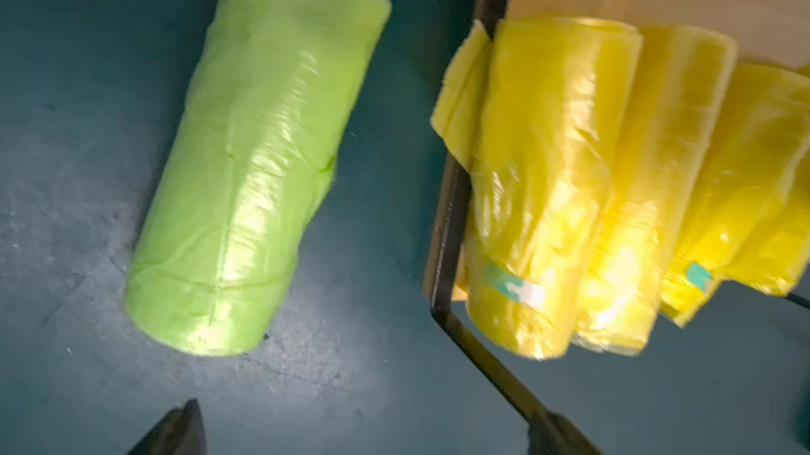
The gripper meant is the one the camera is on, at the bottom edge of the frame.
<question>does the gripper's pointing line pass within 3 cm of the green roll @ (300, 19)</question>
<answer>nope</answer>
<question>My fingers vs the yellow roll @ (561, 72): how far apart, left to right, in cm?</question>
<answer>right by 6.8 cm</answer>
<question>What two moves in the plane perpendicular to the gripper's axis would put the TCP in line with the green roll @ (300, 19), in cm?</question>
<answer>left by 2.0 cm, then up by 6.7 cm</answer>
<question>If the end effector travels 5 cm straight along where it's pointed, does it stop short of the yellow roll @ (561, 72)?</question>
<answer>yep</answer>
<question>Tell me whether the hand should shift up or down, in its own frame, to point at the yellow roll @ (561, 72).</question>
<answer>up</answer>
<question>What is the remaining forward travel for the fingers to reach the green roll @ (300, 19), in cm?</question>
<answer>about 7.8 cm</answer>
